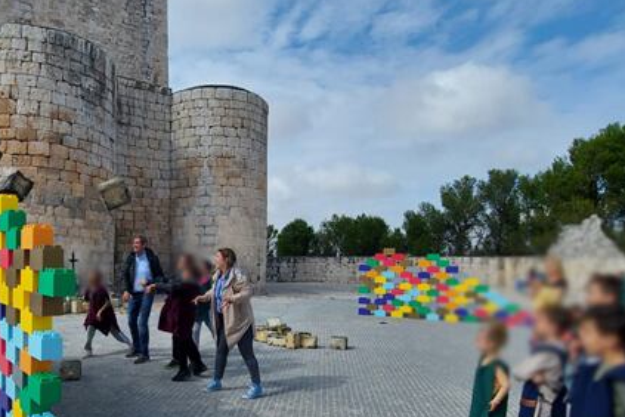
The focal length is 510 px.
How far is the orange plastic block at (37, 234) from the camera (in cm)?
332.0
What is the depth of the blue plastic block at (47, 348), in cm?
315.4
